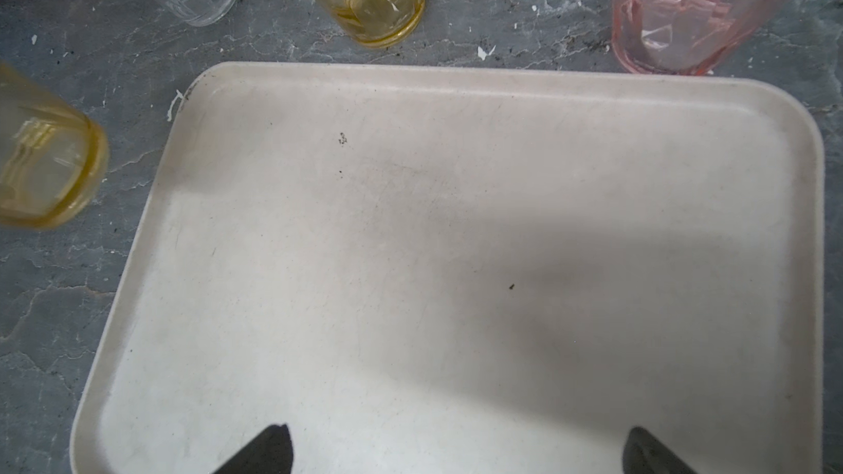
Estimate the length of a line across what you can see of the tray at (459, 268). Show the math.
True size ~ 38.7 cm
Opposite edges: (113, 305), (820, 315)
Size in pixels = sqrt((820 - 113)**2 + (315 - 305)**2) = 707 px
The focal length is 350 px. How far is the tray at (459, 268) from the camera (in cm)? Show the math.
Depth = focal length * true size / size in pixels = 350 * 38.7 / 707 = 19.2 cm
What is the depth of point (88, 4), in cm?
32.2
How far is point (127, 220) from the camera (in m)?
0.26
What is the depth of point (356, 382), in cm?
19.2
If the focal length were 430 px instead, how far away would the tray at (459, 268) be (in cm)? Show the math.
Depth = focal length * true size / size in pixels = 430 * 38.7 / 707 = 23.5 cm
